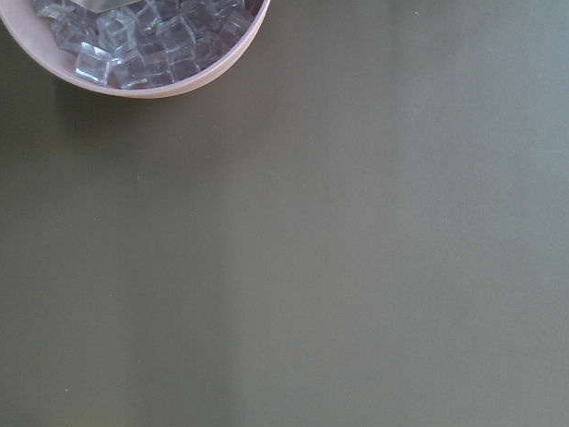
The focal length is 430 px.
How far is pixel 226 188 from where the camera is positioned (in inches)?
15.08

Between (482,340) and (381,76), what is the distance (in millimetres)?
255

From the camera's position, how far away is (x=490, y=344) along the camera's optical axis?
0.383m

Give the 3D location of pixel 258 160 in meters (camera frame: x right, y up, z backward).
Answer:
(-0.023, 0.048, -0.382)

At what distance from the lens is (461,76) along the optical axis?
0.380 meters

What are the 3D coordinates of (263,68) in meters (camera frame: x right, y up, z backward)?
(-0.019, 0.129, -0.381)

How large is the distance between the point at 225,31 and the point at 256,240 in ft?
0.569

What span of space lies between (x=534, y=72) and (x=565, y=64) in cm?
2.9

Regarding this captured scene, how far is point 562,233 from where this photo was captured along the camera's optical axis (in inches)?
15.00

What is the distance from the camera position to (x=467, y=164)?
38.1 centimetres

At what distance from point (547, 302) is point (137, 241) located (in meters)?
0.373

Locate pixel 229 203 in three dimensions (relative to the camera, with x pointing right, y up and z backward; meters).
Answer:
(-0.050, 0.009, -0.383)

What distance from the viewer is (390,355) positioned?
0.384 meters

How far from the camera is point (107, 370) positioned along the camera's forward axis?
1.270 ft

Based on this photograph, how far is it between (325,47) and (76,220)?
0.272m

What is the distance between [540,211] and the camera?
0.381 meters

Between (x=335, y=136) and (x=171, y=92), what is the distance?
0.148 meters

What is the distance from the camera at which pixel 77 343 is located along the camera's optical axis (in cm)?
38.7
